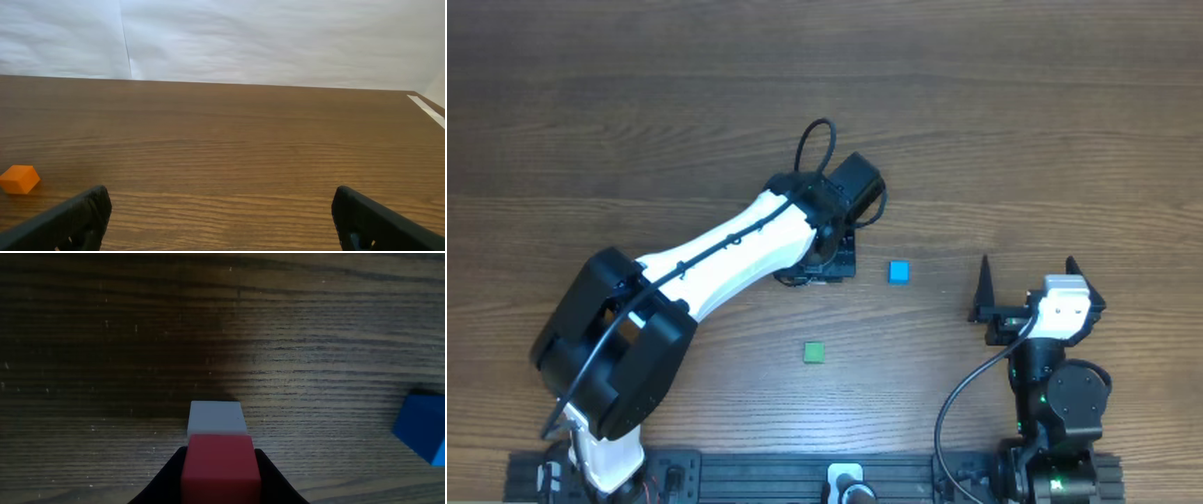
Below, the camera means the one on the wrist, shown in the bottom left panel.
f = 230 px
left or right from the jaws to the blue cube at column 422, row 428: right
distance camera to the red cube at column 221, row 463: 7.8 centimetres
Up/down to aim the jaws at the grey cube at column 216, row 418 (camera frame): up
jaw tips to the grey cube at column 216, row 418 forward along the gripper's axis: 1.4 centimetres
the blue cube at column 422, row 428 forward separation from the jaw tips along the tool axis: 2.2 centimetres
